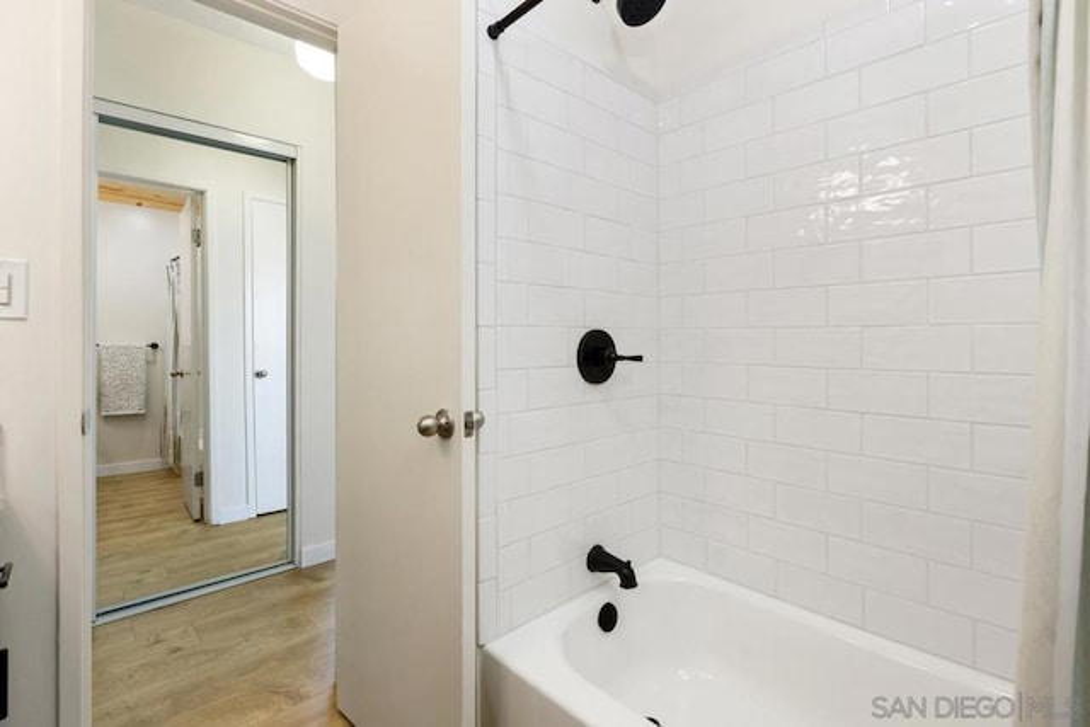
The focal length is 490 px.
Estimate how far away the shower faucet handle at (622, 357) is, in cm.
147.4
